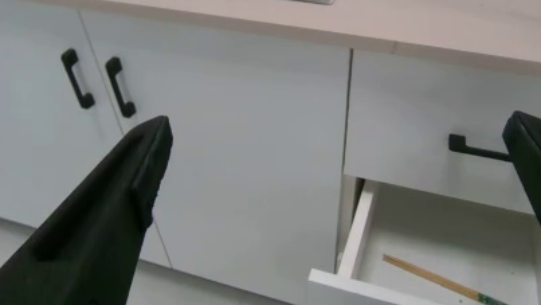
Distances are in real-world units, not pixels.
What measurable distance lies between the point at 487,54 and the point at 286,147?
31.1cm

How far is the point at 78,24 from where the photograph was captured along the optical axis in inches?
25.53

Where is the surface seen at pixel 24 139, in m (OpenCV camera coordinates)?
(-0.469, -0.025, 0.885)

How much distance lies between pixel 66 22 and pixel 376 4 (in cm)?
43.8

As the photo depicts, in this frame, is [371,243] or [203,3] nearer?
[203,3]

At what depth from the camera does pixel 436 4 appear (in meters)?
0.543

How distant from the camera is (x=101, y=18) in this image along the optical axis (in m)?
0.622

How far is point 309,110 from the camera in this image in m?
0.599

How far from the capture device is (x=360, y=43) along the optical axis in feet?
1.618

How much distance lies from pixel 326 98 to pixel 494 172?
0.245 m

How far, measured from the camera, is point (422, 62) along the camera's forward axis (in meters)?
0.497

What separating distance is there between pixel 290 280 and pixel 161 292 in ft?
1.220

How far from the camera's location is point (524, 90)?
18.63 inches

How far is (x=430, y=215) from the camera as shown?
79.7 cm

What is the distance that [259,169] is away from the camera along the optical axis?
2.324ft

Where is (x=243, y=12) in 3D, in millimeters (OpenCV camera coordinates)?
(-31, -171, 543)

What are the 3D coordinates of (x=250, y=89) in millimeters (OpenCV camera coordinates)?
(-26, -86, 611)

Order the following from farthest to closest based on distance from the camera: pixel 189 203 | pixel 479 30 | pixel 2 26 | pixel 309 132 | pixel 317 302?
pixel 189 203, pixel 2 26, pixel 309 132, pixel 317 302, pixel 479 30

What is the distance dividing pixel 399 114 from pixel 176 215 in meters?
0.504

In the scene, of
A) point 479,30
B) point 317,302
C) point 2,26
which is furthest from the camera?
point 2,26

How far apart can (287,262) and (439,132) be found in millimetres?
426

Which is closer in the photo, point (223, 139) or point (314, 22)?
point (314, 22)

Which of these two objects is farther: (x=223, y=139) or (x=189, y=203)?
(x=189, y=203)
